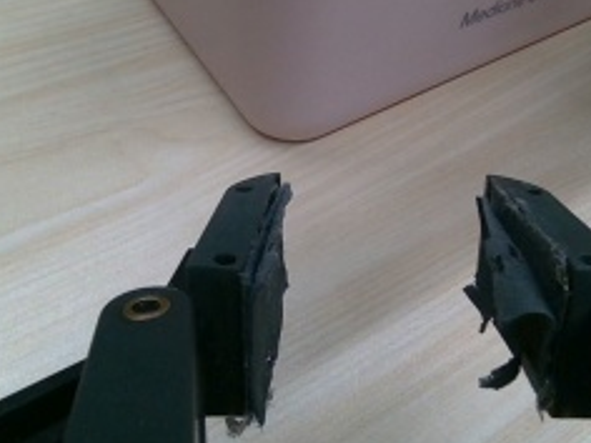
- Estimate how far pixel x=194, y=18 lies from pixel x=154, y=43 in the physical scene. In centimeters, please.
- 3.7 cm
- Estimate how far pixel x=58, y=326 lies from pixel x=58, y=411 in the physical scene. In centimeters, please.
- 9.5 cm
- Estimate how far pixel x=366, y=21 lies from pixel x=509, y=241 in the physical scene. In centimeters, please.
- 9.4 cm
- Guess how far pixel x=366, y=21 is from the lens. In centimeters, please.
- 15.8 cm
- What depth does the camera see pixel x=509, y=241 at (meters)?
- 0.091 m
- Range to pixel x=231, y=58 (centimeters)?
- 18.1 cm
